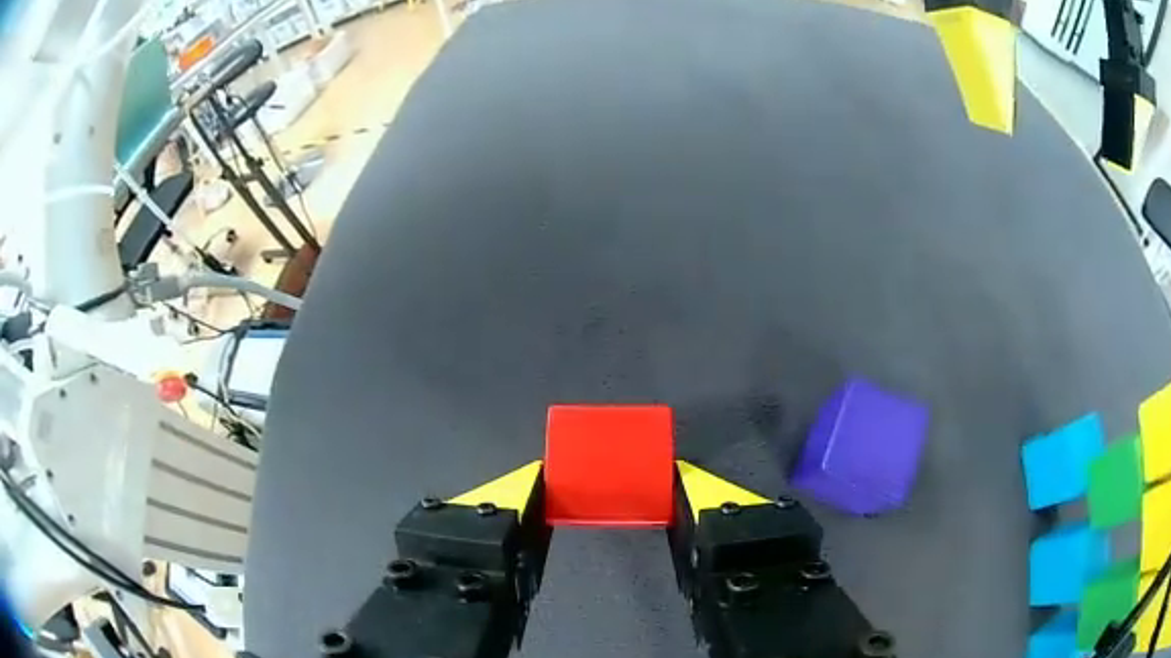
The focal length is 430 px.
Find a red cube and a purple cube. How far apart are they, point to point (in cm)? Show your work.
Red cube: pixel (607, 457), depth ≈ 9.4 cm
Purple cube: pixel (862, 453), depth ≈ 10.0 cm
Gap in the image plane ≈ 6.8 cm
Depth gap = 10.0 - 9.4 = 0.6 cm
Total distance = sqrt(gap in the image plane^2 + depth gap^2) = sqrt(6.8^2 + 0.6^2) = 6.8 cm
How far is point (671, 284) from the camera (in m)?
0.166
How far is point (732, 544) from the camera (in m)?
0.061
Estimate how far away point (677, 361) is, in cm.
14.9
